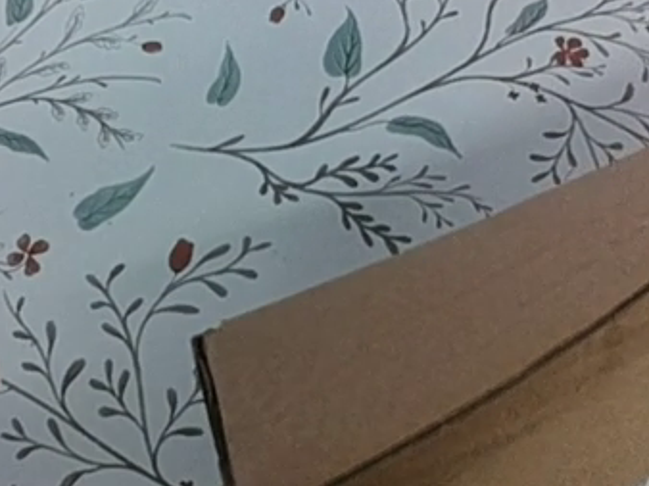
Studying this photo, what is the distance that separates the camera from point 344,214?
214mm

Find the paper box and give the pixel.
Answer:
[557, 315]

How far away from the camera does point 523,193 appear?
0.711 ft

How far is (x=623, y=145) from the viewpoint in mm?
223

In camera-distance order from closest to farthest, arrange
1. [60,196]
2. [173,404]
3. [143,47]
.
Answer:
[173,404], [60,196], [143,47]

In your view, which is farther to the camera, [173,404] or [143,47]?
[143,47]

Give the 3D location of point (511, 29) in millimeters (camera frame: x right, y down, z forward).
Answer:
(74, -81, 238)

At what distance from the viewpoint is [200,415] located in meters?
0.192

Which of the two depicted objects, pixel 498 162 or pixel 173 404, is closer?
pixel 173 404

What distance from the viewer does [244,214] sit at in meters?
0.213

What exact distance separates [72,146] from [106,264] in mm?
48

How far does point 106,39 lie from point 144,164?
0.059 meters

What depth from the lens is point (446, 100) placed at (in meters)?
0.228

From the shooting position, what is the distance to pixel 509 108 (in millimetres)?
227

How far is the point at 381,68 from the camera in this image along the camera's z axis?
23.2 centimetres

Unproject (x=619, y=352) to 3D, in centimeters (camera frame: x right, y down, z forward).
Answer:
(8.3, 3.2, 17.1)

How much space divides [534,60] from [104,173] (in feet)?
0.539

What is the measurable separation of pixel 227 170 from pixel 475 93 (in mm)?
93
